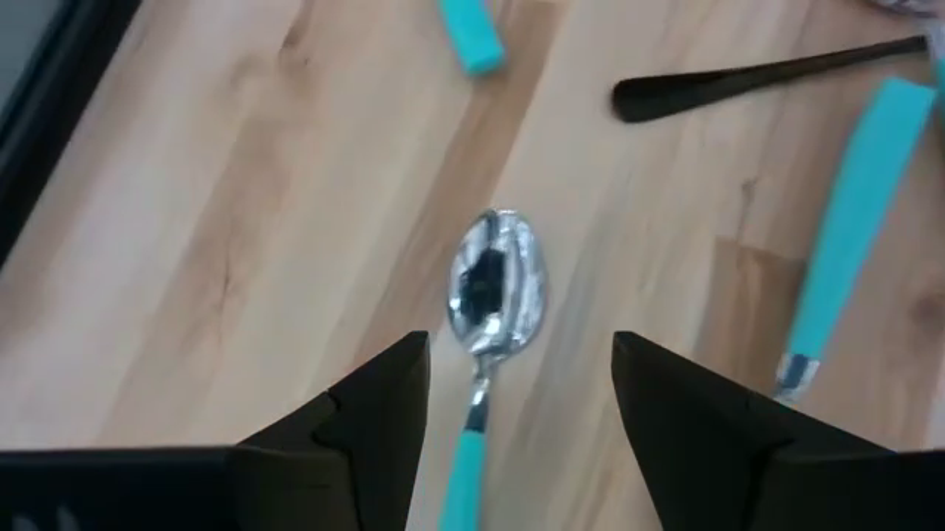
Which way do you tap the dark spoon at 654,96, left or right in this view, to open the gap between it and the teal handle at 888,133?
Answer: Left.
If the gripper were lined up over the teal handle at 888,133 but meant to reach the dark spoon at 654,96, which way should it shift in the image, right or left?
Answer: Left.
